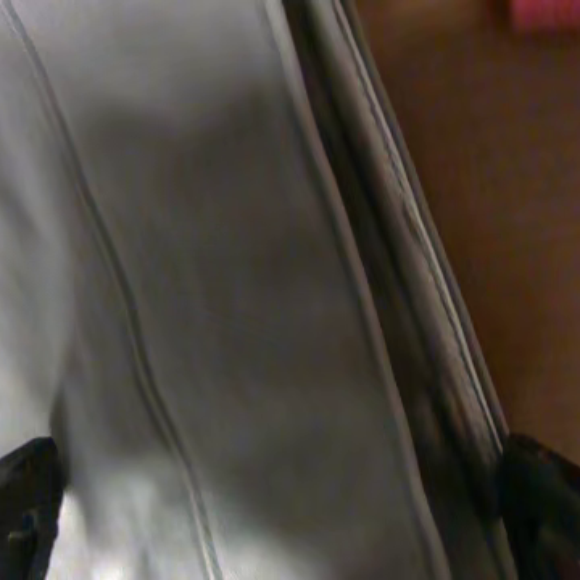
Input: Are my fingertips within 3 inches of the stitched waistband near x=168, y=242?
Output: yep
